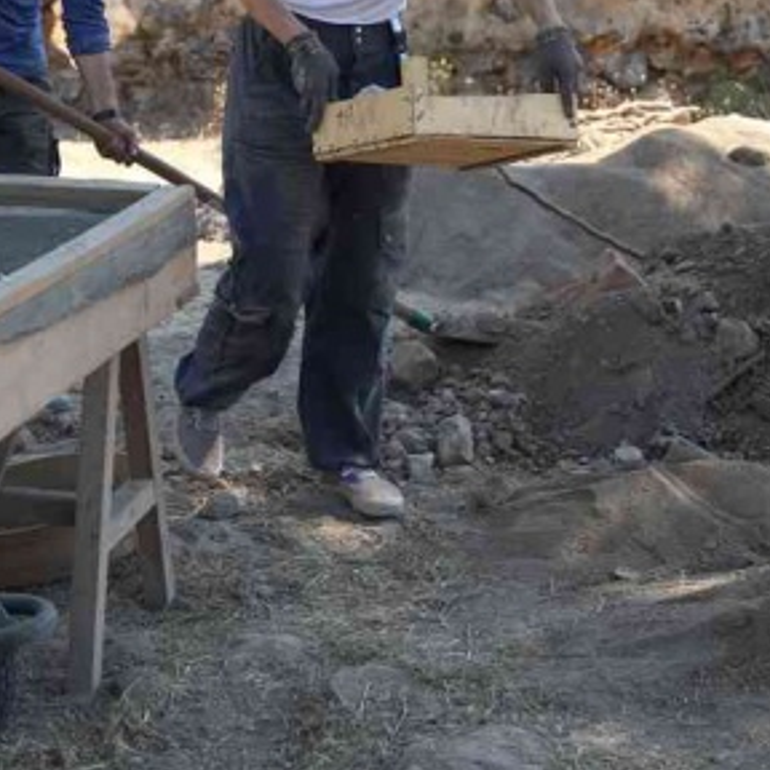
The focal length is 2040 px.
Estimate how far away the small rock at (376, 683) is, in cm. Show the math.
Endpoints: (330, 691), (418, 680)
Actual span: about 16.5 cm
Apparent span = sqrt((418 - 330)^2 + (691 - 680)^2) = 89 px
Depth = focal length * actual span / apparent span = 2040 * 16.5 / 89 = 378.2 cm
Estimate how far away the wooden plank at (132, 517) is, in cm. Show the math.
Endpoints: (148, 477), (148, 558)
Actual span: about 15.9 cm
Apparent span = 558 - 477 = 81 px
Depth = focal length * actual span / apparent span = 2040 * 15.9 / 81 = 400.4 cm
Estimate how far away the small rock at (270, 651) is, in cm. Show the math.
Endpoints: (231, 650), (309, 657)
Actual span: about 15.3 cm
Apparent span = sqrt((309 - 231)^2 + (657 - 650)^2) = 78 px
Depth = focal length * actual span / apparent span = 2040 * 15.3 / 78 = 400.2 cm
